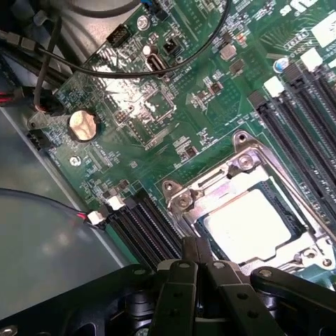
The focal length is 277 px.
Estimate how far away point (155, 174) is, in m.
0.186
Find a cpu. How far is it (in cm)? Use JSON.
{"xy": [244, 225], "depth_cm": 17.1}
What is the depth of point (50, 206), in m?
0.183
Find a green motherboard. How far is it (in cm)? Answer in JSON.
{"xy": [161, 105], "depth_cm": 17.3}
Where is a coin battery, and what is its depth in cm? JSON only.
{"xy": [82, 125], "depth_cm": 18.4}
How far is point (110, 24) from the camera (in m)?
0.179
